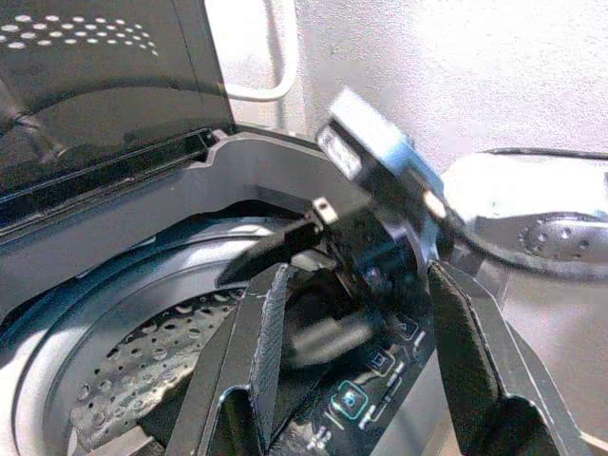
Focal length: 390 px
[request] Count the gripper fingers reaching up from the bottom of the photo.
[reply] Two
[request] What depth would a depth sensor at the camera report for pixel (28, 298)? I need it in centimeters. Format: JSON
[reply] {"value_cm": 39}
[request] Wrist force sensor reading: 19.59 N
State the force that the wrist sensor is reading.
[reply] The wrist force sensor reads 19.59 N.
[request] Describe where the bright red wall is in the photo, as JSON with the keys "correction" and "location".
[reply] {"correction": "The wall is white, not bright red", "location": "background, at the top of the photo"}
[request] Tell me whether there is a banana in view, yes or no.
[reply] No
